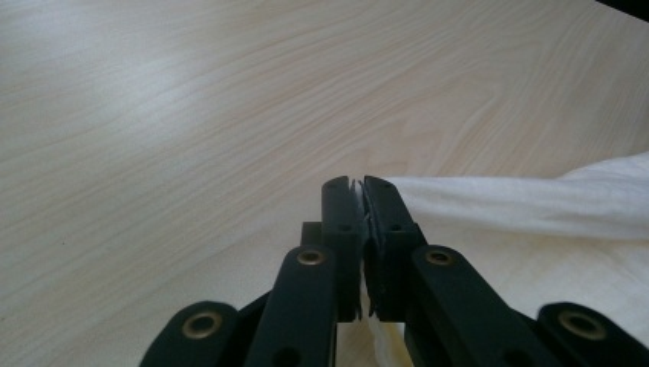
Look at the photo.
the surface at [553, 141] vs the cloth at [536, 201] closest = cloth at [536, 201]
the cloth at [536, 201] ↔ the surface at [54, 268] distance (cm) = 22.9
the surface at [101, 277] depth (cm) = 13.0
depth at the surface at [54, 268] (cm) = 13.0
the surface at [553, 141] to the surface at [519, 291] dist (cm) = 12.5
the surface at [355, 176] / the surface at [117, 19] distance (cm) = 20.8
